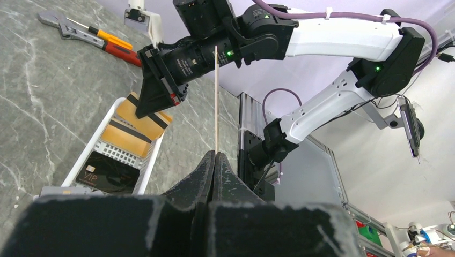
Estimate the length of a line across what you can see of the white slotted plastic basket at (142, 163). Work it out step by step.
True span ~ 11.1 cm
Opposite edges: (89, 139), (149, 178)
Span in the image = sqrt((149 - 89)**2 + (178 - 139)**2) = 72 px
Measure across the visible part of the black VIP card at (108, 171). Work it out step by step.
True span ~ 5.6 cm
Opposite edges: (101, 190), (114, 159)
Span in the image = sqrt((114 - 101)**2 + (190 - 159)**2) = 34 px
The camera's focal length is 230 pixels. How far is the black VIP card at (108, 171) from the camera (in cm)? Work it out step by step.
Distance = focal length * true span / span in the image = 230 * 5.6 / 34 = 37.9 cm
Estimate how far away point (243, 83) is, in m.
0.828
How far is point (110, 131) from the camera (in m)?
0.422
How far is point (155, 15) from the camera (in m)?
0.354
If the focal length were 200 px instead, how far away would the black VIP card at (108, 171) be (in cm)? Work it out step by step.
Distance = focal length * true span / span in the image = 200 * 5.6 / 34 = 32.9 cm
